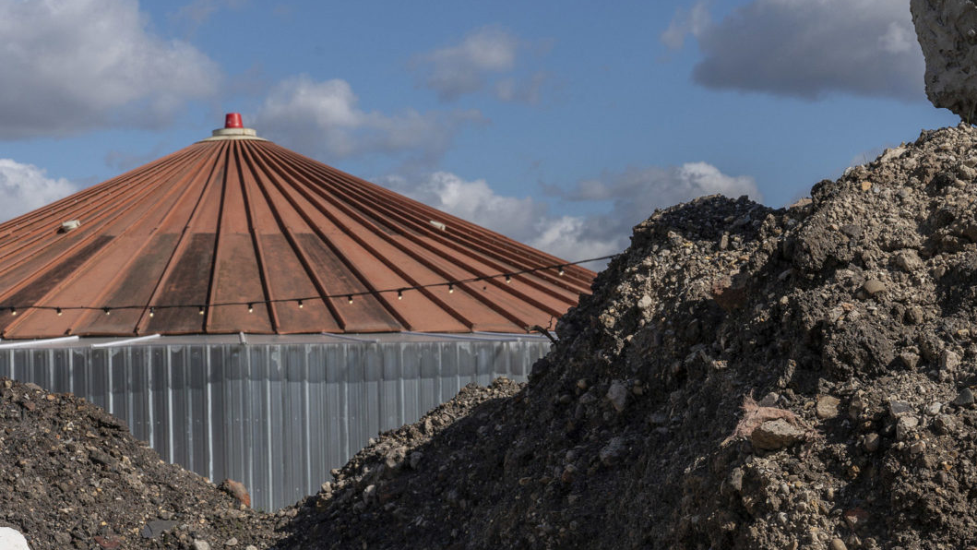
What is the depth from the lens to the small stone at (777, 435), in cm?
517.2
